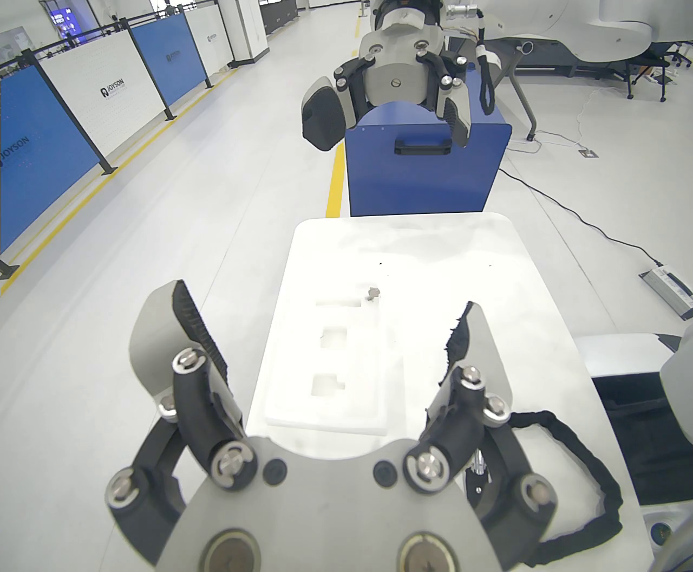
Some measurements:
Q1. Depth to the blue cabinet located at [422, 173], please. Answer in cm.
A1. I'd say 70.4 centimetres.

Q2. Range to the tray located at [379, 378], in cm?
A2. Around 42.6 centimetres.

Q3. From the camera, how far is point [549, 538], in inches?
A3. Roughly 11.8 inches.

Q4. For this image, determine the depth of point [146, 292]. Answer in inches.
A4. Point [146, 292] sits about 59.3 inches away.

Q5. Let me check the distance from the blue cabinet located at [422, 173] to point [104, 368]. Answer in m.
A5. They're about 1.616 metres apart.

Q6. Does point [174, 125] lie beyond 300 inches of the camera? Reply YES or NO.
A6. NO

